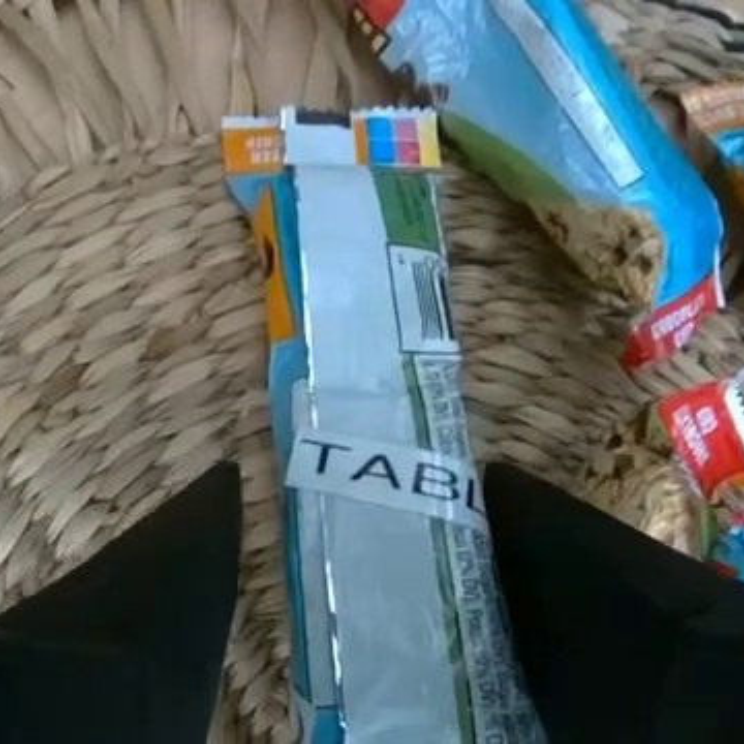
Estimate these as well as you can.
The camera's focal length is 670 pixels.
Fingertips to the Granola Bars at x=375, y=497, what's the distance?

From the end effector fingertips to the Granola Bars at x=375, y=497 it is 0.5 in.

